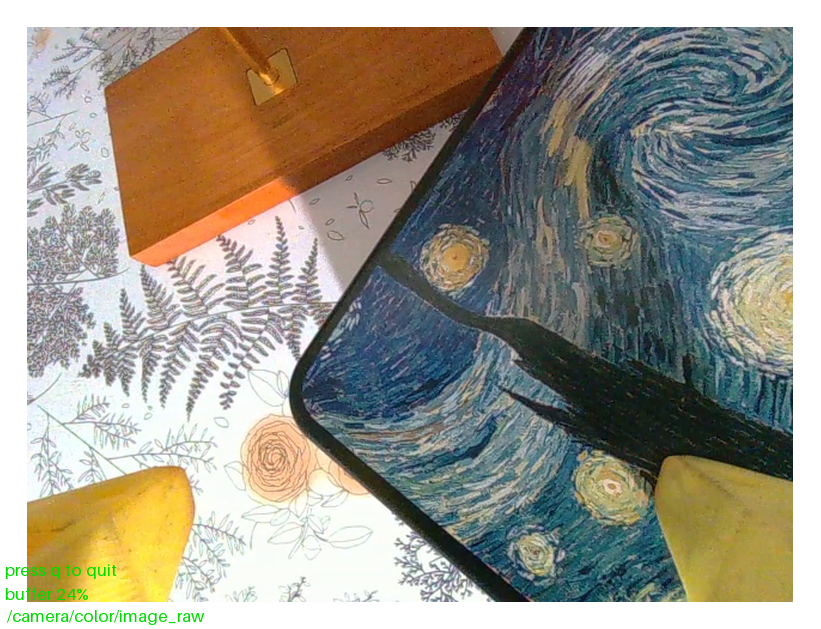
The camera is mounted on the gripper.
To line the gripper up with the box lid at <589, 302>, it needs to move four centimetres to the right.
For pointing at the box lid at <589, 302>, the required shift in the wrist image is up.
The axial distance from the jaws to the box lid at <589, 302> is three centimetres.
